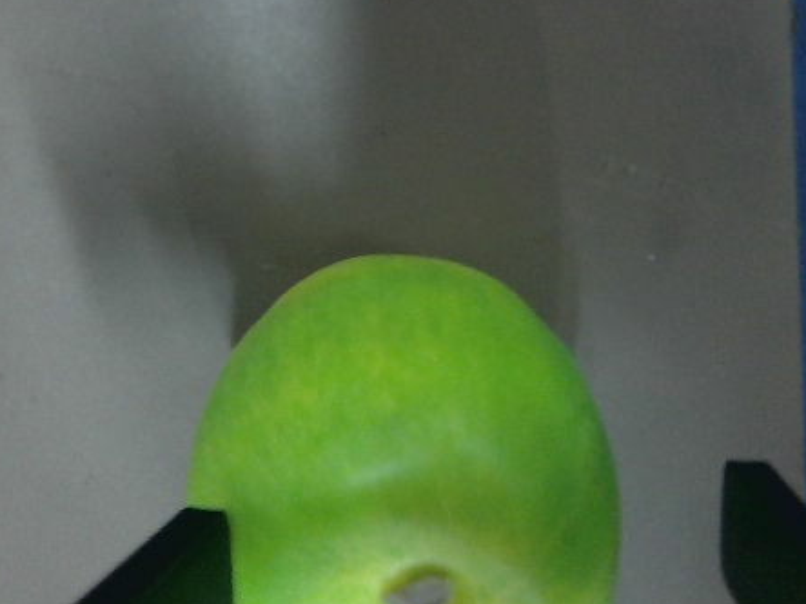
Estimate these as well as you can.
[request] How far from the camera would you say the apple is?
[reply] 126 millimeters
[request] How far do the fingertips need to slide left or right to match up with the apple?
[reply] left 11 millimeters
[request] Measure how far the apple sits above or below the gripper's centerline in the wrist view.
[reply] up 20 millimeters
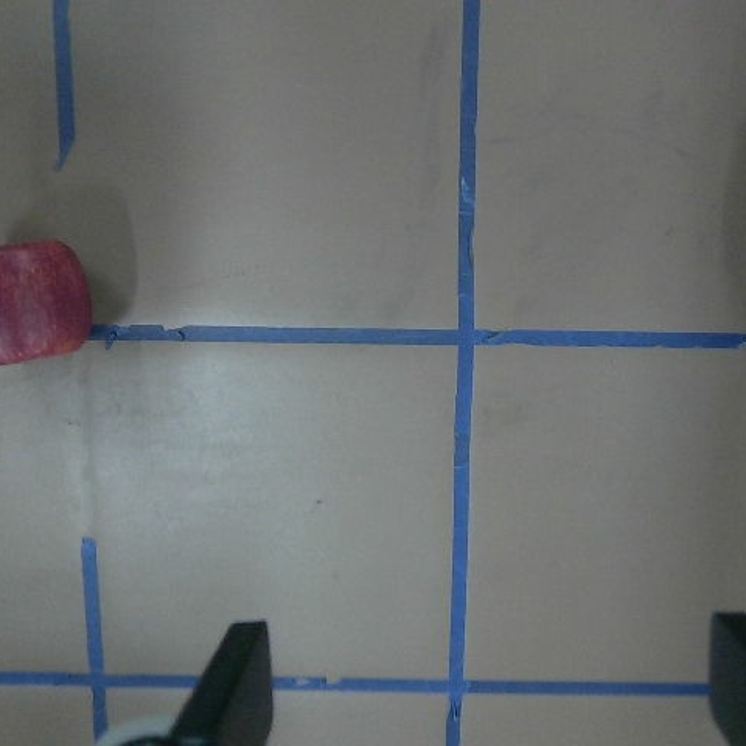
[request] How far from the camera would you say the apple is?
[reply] 388 millimeters
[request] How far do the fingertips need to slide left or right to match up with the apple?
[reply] left 236 millimeters
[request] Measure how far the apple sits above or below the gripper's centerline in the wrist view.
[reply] up 72 millimeters
